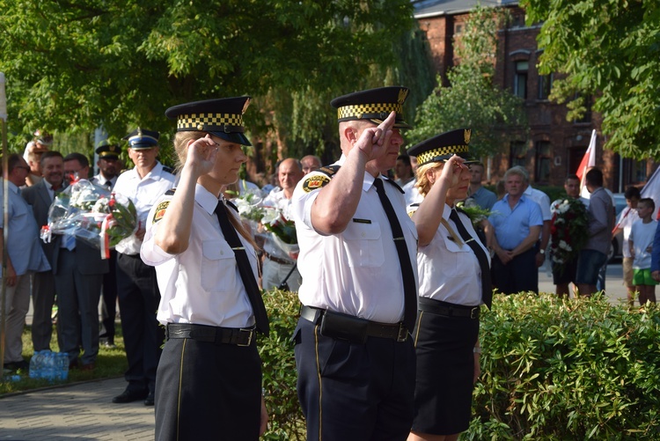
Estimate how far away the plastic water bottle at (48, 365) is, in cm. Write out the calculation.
Edge pixels: (47, 350), (48, 380)
Actual size ≈ 29.4 cm
Size in the image = √((48 - 47)² + (380 - 350)²) = 30 px
Focal length ≈ 920 px
Depth = focal length · actual size / size in the image = 920 · 29.4 / 30 = 901.6 cm
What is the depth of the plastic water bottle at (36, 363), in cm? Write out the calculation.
Edge pixels: (37, 351), (34, 378)
Actual size ≈ 27.0 cm
Size in the image = √((37 - 34)² + (378 - 351)²) = 27 px
Depth = focal length · actual size / size in the image = 920 · 27.0 / 27 = 920.0 cm
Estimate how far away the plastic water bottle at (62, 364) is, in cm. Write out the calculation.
Edge pixels: (62, 352), (62, 380)
Actual size ≈ 27.5 cm
Size in the image = 380 - 352 = 28 px
Depth = focal length · actual size / size in the image = 920 · 27.5 / 28 = 903.6 cm
